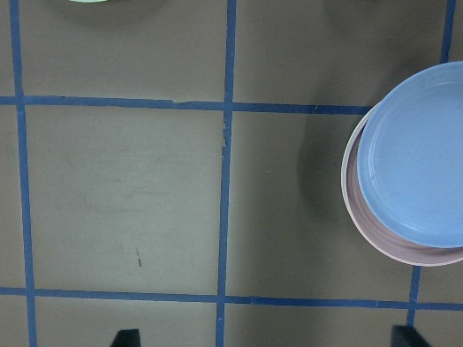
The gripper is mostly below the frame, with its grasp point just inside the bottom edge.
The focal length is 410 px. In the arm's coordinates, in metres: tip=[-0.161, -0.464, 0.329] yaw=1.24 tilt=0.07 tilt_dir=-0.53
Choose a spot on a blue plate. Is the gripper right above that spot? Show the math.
Blue plate: at (434, 166)
Going straight down, the gripper lands at: (245, 186)
Error right in the picture ≈ 0.217 m
Error up in the picture ≈ 0.026 m
Picture right, in the arm's axes = (cos(yaw), sin(yaw)) = (cos(1.24), sin(1.24)) = (0.325, 0.946)
Picture up, in the arm's axes = (-sin(yaw), cos(yaw)) = (-0.946, 0.325)
Move = error right · picture right + error up · picture up = 0.217 · (0.325, 0.946) + 0.026 · (-0.946, 0.325) = (0.046, 0.214) m
New position = tip + move = (-0.161, -0.464) + (0.046, 0.214) = (-0.115, -0.250) m
Length of the move = √(0.046² + 0.214²) = 0.219 m
Lined up (within 0.02 m)? 0.219 ≥ 0.02, so no
